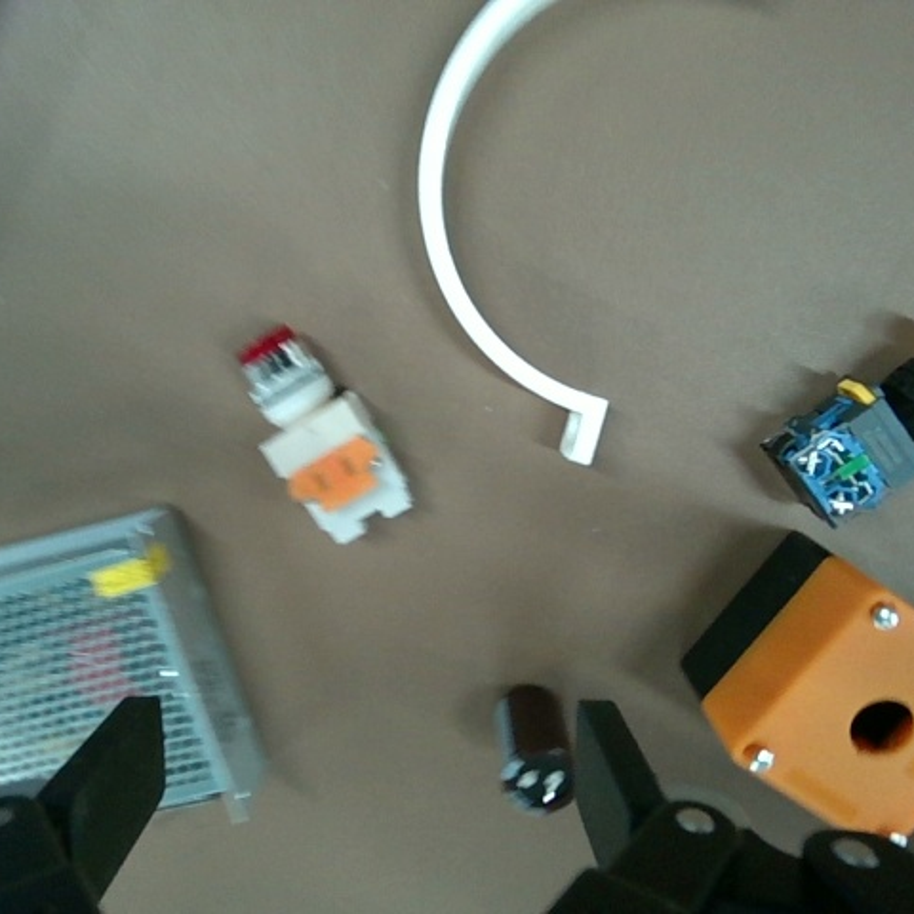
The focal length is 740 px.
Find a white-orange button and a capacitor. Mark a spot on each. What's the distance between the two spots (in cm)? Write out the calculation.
White-orange button: at (326, 463), depth ≈ 26.8 cm
Capacitor: at (536, 749), depth ≈ 27.8 cm
Offset in the image plane ≈ 13.3 cm
Depth offset = 27.8 - 26.8 = 1.0 cm
Straight-line distance = √(offset in the image plane² + depth offset²) = √(13.3² + 1.0²) = 13.3 cm
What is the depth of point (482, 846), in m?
0.339
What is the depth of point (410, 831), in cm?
33.9
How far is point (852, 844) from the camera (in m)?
0.097
